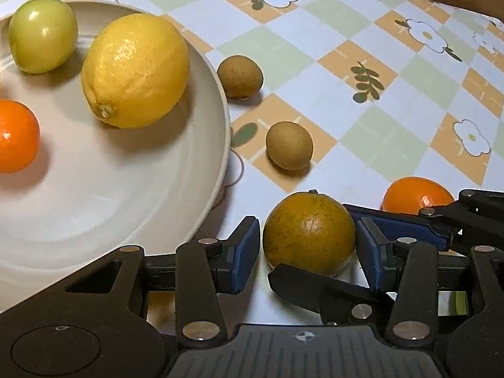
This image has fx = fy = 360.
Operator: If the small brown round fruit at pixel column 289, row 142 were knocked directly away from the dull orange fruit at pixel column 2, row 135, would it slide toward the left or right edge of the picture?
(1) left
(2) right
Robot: (2) right
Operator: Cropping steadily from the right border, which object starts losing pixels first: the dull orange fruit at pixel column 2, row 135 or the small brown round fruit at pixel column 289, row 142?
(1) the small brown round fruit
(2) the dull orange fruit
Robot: (1) the small brown round fruit
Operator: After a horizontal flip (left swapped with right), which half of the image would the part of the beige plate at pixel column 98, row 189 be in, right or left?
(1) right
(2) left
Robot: (1) right
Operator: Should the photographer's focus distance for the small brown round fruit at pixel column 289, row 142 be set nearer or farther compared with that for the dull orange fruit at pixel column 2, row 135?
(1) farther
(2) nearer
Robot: (1) farther
